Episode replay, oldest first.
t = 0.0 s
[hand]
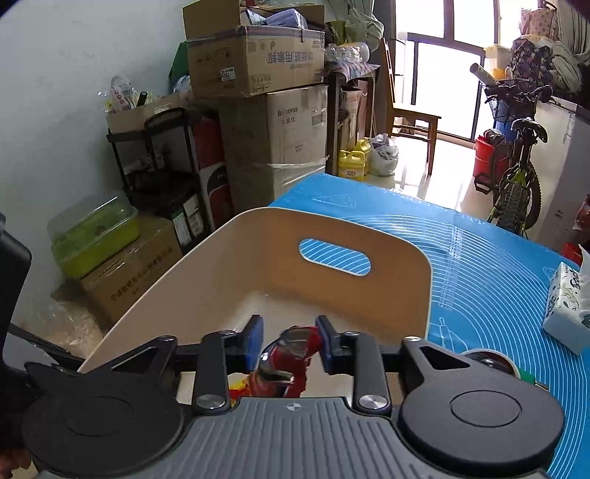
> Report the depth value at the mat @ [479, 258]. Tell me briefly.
About 39.5cm from the camera.
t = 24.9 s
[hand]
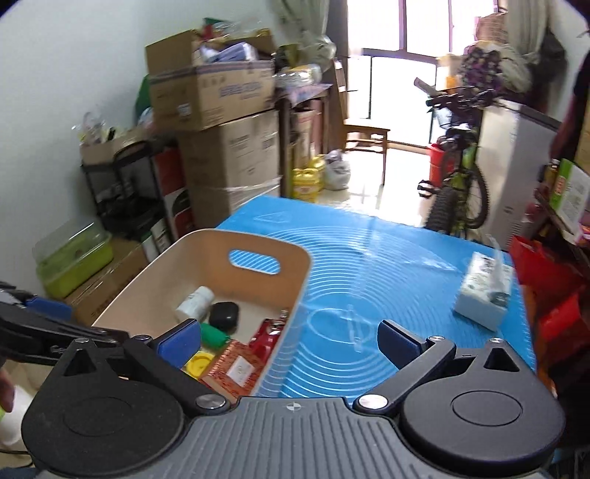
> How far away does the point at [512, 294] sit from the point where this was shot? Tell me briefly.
Close to 42.2cm.
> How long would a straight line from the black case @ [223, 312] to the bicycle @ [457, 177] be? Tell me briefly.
About 95.3cm, straight-line.
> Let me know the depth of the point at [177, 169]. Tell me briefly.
Around 109.0cm.
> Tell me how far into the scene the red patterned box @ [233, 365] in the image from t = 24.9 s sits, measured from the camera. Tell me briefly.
Somewhere near 28.3cm.
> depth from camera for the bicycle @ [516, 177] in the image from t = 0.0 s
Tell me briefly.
Estimated at 69.8cm.
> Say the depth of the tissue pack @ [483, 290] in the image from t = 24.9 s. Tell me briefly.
Somewhere near 36.5cm.
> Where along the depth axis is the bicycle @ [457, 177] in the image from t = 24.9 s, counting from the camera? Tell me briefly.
Depth: 87.7cm.
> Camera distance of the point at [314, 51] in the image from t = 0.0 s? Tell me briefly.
Roughly 84.1cm.
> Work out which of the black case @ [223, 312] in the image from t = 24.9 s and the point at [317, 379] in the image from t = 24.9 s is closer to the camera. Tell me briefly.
The point at [317, 379] in the image from t = 24.9 s, it seems.
